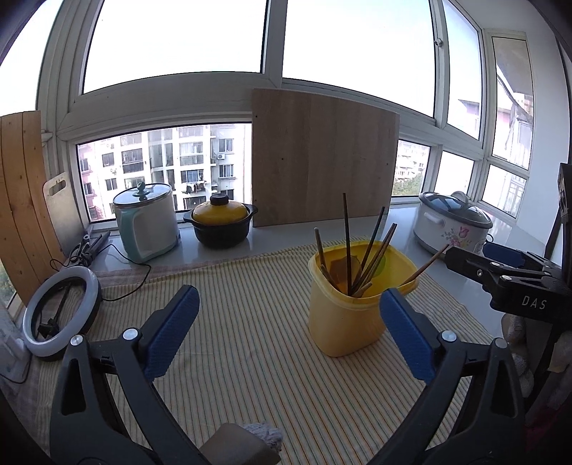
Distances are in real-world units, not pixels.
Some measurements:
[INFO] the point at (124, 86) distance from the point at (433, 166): 1329mm
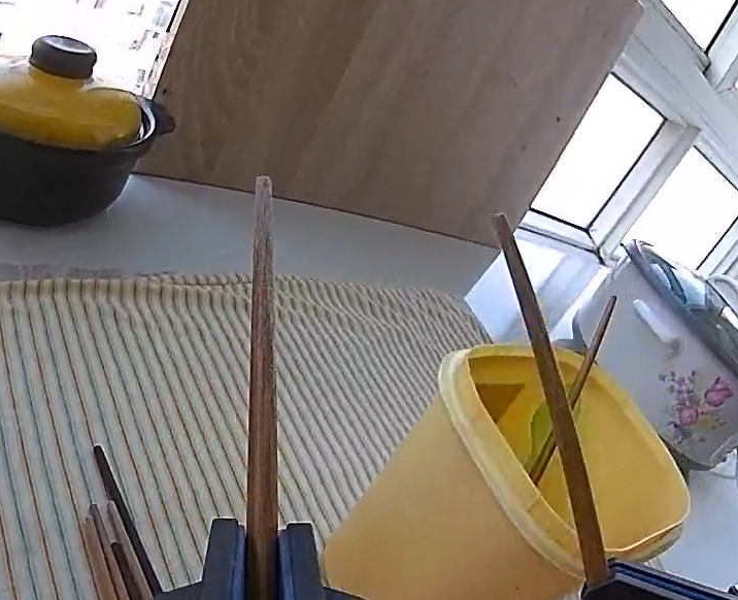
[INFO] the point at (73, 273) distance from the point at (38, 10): 297mm
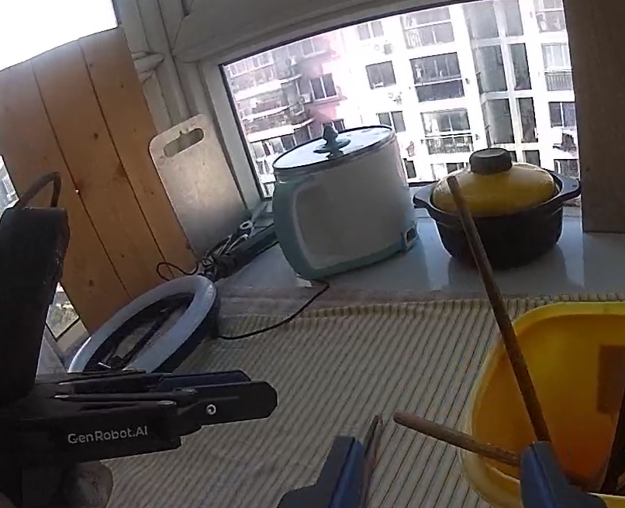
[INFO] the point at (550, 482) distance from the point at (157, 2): 898mm
